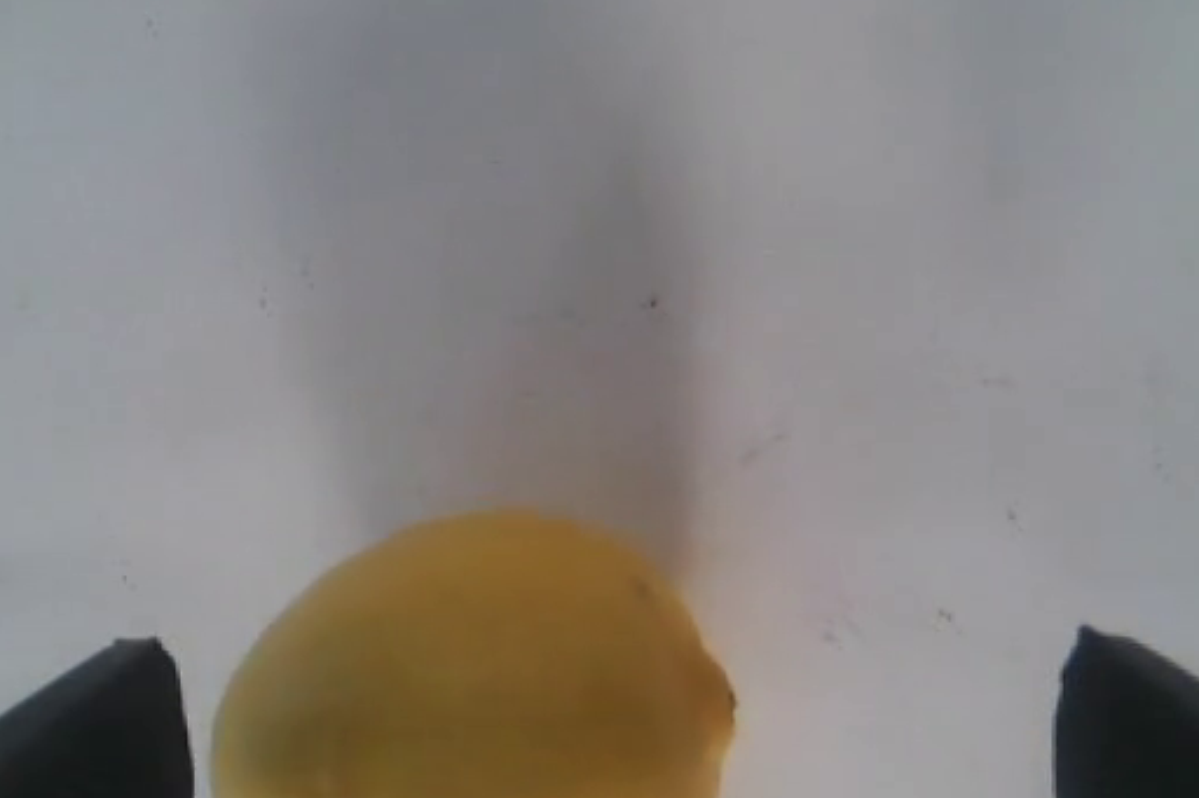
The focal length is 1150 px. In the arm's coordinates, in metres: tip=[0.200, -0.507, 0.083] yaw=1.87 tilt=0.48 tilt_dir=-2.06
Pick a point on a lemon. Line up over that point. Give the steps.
Lemon: at (469, 757)
Going straight down, the gripper lands at: (647, 701)
Gap right in the picture ~ -0.016 m
Gap up in the picture ~ -0.004 m
Picture right, in the arm's axes = (cos(yaw), sin(yaw)) = (cos(1.87), sin(1.87)) = (-0.295, 0.956)
Picture up, in the arm's axes = (-sin(yaw), cos(yaw)) = (-0.956, -0.295)
Move = gap right * picture right + gap up * picture up = -0.016 * (-0.295, 0.956) + (-0.004) * (-0.956, -0.295) = (0.009, -0.014) m
Goal = tip + move = (0.200, -0.507) + (0.009, -0.014) = (0.209, -0.521) m
Distance to move = sqrt(0.009**2 + (-0.014)**2) = 0.017 m
Lined up before moving (within 0.02 m)? 0.017 < 0.02, so yes
